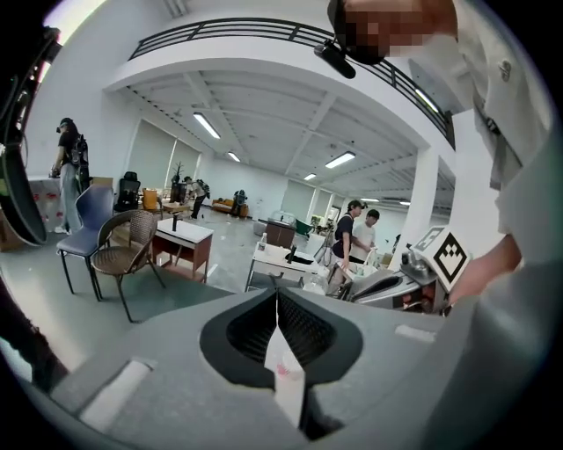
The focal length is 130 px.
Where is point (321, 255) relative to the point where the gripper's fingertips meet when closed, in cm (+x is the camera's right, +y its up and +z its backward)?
(62.6, -42.2, -175.6)

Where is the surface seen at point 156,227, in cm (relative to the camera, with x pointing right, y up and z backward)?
(-90.0, -3.0, -76.9)

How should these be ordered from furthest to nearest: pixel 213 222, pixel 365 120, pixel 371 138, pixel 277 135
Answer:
pixel 213 222
pixel 277 135
pixel 371 138
pixel 365 120

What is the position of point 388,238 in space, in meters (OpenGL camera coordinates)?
(4.453, -0.629, -4.443)

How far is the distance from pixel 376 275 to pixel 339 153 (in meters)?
3.14

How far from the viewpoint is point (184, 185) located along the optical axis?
3910 millimetres

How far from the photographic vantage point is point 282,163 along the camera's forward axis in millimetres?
4614

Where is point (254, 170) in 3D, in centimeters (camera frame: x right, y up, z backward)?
(-90.8, 203.4, -480.4)

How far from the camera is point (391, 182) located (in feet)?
10.31

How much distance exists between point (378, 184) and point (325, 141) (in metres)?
2.56

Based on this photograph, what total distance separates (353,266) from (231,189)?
15.530 ft

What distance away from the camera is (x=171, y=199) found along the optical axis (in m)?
3.74

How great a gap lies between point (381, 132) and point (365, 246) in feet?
6.66

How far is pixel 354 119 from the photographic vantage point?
1.61m

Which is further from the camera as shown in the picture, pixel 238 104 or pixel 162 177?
pixel 162 177

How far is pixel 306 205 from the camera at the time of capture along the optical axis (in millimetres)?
4984

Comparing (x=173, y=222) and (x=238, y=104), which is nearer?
(x=173, y=222)

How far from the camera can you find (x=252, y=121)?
2.59 meters

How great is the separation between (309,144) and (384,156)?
1820mm

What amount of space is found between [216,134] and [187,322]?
3.88 m

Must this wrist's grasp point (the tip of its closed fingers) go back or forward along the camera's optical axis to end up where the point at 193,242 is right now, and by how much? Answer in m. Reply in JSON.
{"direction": "forward", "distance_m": 1.040}

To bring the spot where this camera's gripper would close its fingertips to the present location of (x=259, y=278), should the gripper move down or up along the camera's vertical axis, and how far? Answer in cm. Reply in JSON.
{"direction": "down", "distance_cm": 59.9}

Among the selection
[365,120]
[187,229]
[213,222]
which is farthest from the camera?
[213,222]

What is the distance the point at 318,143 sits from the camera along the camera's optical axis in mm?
2863

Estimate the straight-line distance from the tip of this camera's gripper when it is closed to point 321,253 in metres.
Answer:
1.91

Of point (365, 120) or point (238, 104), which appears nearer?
point (365, 120)
